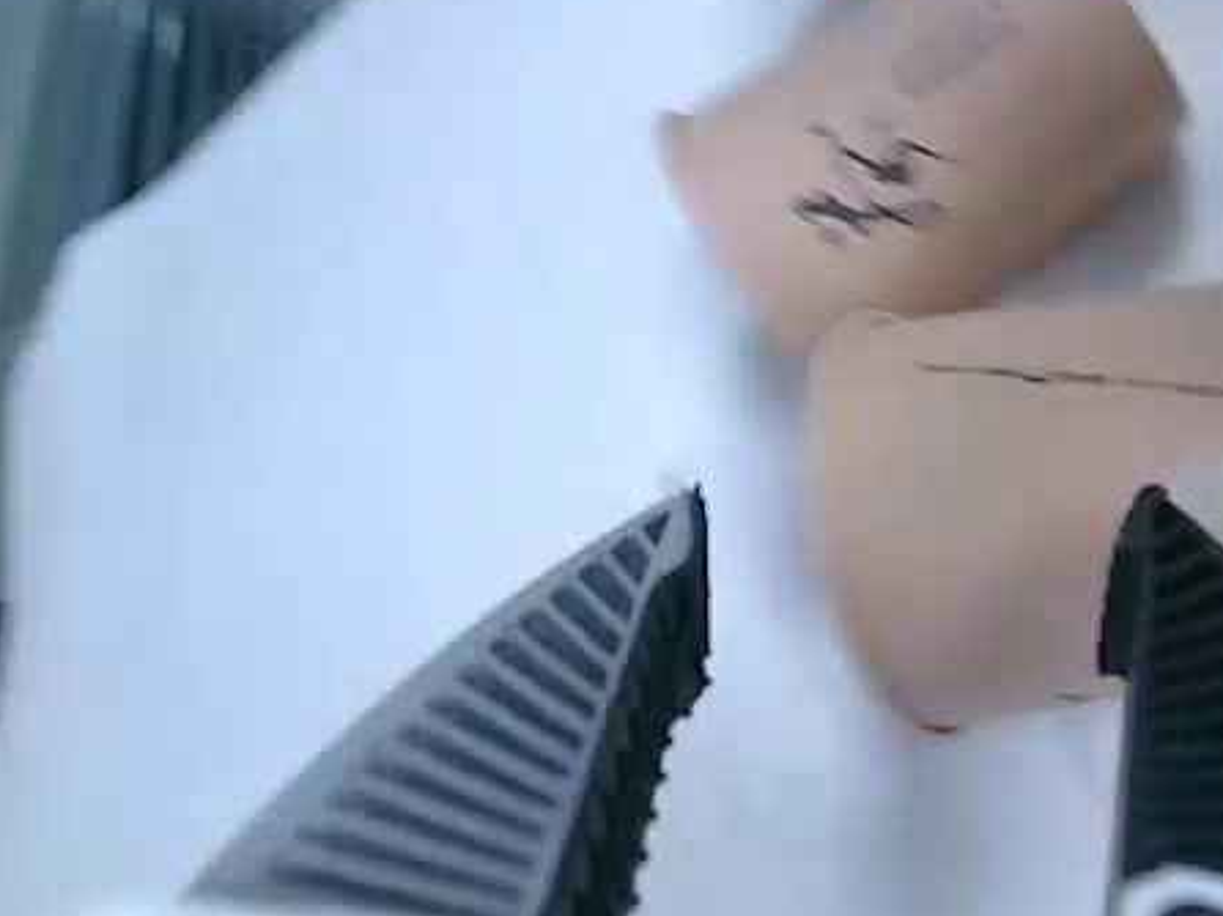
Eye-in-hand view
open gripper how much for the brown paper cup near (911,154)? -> 2.1 inches
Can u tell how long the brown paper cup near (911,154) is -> 3.2 inches
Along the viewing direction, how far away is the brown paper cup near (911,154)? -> 8.4 inches
